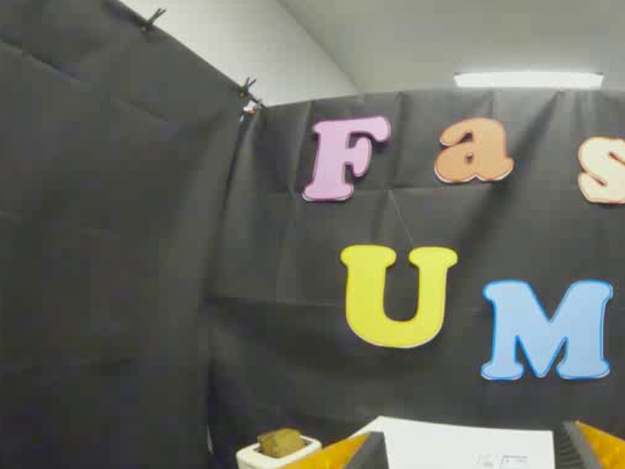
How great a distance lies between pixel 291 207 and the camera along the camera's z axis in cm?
137.0

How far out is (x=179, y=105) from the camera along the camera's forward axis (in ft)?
4.52

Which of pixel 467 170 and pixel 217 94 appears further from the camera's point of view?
pixel 217 94

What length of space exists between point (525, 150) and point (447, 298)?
57.3 cm

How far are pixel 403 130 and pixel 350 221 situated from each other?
395mm

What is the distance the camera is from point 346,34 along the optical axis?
2.99 meters

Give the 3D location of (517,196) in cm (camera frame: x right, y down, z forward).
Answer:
(59.0, -13.4, 101.6)

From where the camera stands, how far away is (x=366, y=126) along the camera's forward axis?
1.33 meters

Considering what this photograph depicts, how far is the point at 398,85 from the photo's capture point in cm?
357.6

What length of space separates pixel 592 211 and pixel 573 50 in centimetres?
245.6

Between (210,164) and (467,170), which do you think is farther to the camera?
(210,164)

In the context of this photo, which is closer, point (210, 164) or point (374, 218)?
point (374, 218)

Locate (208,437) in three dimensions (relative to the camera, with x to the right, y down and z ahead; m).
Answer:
(-0.464, 0.794, 1.234)

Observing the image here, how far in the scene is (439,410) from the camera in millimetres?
989

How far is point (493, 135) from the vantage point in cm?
109.8

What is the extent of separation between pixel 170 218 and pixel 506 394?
123.4 cm

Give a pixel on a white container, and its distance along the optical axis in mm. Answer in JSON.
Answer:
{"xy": [274, 454], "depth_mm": 828}

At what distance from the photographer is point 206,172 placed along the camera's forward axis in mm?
1453
